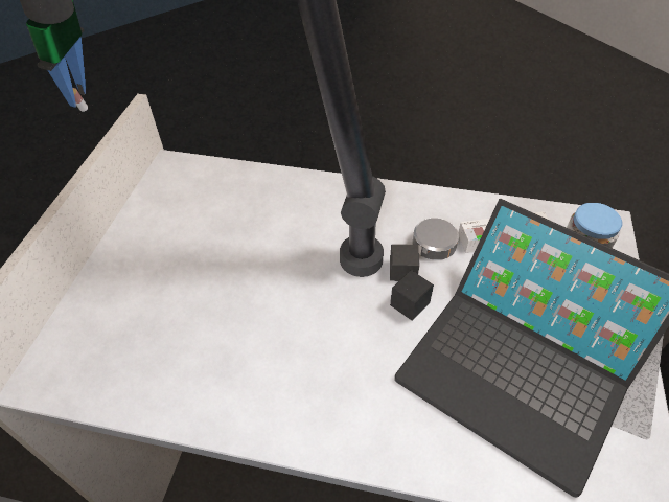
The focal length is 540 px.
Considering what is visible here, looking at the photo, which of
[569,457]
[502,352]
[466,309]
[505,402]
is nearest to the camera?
[569,457]

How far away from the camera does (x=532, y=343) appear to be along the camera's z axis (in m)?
0.90

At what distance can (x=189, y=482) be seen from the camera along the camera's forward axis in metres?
1.62

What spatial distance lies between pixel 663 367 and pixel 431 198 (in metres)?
0.82

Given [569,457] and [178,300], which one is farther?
[178,300]

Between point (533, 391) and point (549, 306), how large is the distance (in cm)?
13.9

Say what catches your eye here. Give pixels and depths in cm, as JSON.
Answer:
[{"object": "laptop", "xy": [540, 343], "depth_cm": 89.7}, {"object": "block", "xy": [402, 260], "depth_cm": 96.8}, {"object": "can", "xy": [436, 238], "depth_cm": 102.0}]

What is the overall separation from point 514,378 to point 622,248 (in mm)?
387

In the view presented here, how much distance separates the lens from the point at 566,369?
0.86 m

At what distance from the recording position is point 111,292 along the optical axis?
0.99 m

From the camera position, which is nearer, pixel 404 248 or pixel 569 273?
pixel 569 273

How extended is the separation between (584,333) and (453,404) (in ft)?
0.79

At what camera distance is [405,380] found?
0.86 m

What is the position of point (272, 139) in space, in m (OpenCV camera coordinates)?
(-0.306, -0.548, 2.678)

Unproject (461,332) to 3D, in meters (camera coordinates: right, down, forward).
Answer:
(0.213, 0.136, 0.913)

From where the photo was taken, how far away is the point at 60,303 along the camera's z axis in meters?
0.98

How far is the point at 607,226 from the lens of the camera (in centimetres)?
90.7

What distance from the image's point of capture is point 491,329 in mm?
914
